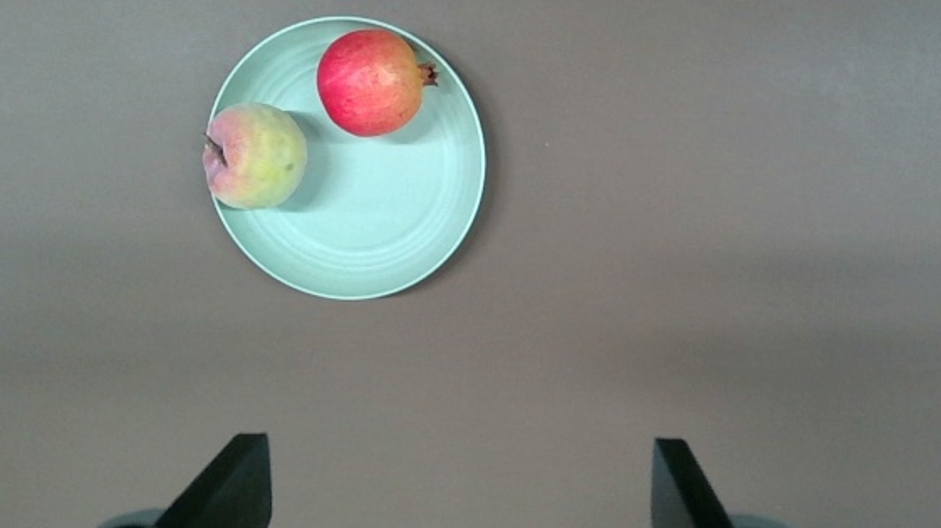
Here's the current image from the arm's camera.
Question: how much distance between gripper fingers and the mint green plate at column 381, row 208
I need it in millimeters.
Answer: 399 millimeters

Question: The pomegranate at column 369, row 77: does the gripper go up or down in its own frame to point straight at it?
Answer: up

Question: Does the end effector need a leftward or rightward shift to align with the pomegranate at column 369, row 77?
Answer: left

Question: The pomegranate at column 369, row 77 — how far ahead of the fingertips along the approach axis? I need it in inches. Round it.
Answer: 12 inches

